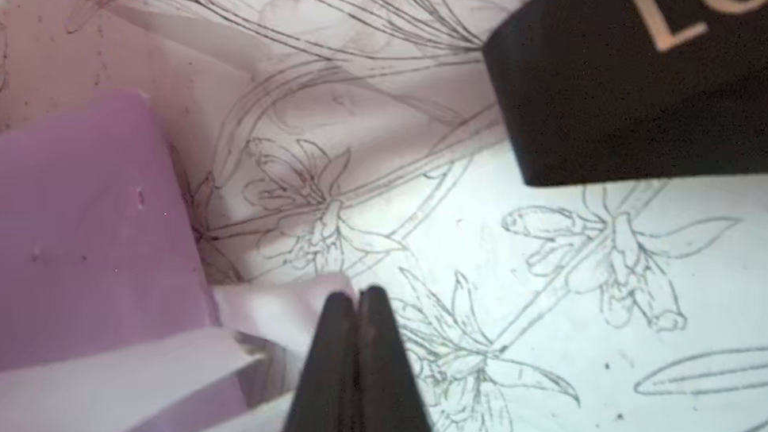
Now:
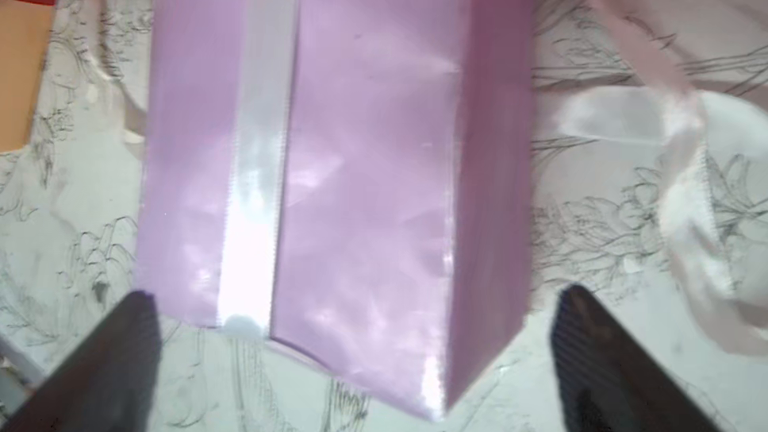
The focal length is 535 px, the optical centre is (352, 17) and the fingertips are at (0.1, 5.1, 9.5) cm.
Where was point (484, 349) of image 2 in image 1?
out of view
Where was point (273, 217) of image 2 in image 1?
out of view
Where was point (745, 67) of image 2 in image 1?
[428, 172]
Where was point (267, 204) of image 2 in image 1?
out of view
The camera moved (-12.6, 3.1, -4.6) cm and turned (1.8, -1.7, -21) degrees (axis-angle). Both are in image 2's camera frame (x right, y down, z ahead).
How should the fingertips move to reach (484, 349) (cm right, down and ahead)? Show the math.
Match in image 1: out of view, so can't triangulate
Estimated depth: about 16.8 cm
Right of the camera: about 4.1 cm
Down from the camera: about 9.7 cm
From the fingertips = (right, down, depth) - fingertips = (4.1, 9.7, 16.8) - (0.1, 5.1, 9.5) = (4.0, 4.6, 7.3) cm
Between the fingers? no
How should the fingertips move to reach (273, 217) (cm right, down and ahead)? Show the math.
Match in image 1: out of view, so can't triangulate
Estimated depth: about 17.8 cm
Right of the camera: about -2.6 cm
Down from the camera: about 6.2 cm
From the fingertips = (right, down, depth) - fingertips = (-2.6, 6.2, 17.8) - (0.1, 5.1, 9.5) = (-2.7, 1.1, 8.3) cm
Between the fingers? no
